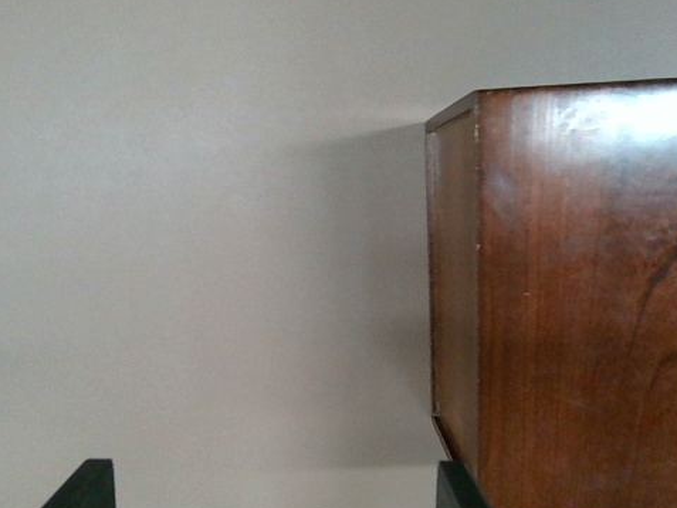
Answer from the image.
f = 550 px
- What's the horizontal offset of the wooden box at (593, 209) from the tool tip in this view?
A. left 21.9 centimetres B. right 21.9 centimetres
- B.
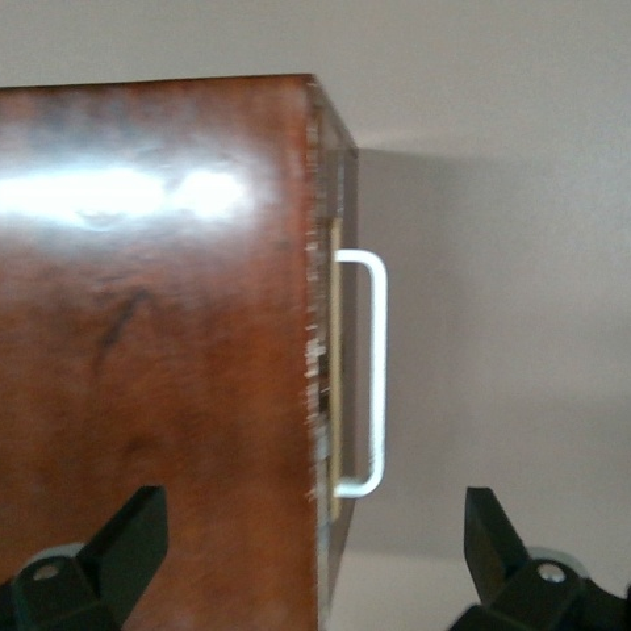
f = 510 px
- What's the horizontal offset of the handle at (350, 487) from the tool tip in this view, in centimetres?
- right 1.2 centimetres
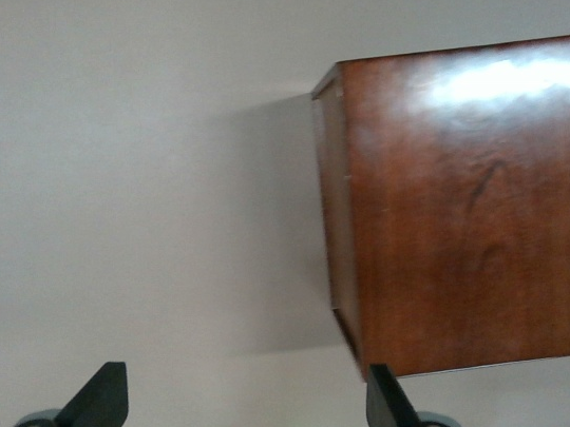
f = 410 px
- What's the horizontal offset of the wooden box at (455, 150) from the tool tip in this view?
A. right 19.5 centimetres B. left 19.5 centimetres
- A.
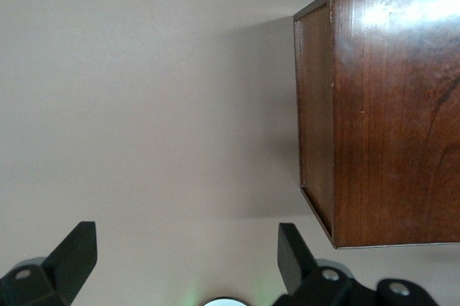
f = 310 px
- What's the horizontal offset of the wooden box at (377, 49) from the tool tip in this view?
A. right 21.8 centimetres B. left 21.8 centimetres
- A.
